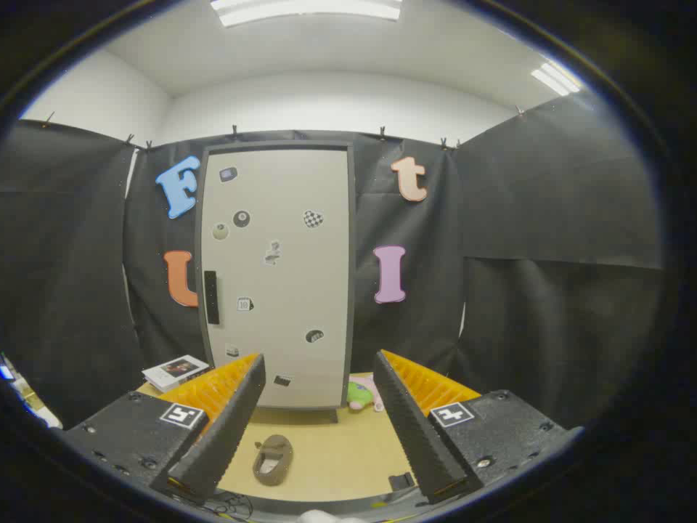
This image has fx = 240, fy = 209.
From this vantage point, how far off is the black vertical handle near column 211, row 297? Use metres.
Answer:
about 0.505 m
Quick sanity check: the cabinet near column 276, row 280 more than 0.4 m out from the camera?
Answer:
yes
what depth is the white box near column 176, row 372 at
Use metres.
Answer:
about 0.619 m
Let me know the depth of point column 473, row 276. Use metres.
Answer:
about 1.234 m
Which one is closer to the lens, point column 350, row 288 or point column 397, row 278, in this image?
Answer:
point column 350, row 288
